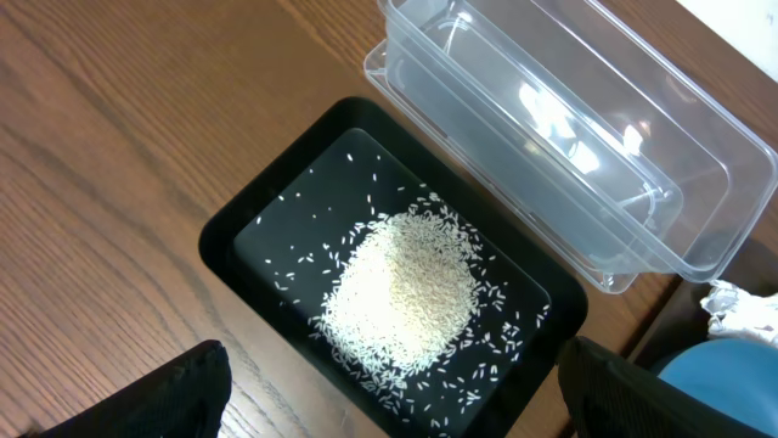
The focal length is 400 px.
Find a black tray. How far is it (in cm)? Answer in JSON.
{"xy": [355, 134], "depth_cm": 36.8}
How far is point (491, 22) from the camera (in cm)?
40.3
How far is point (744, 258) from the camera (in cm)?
38.7
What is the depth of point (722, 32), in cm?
45.6
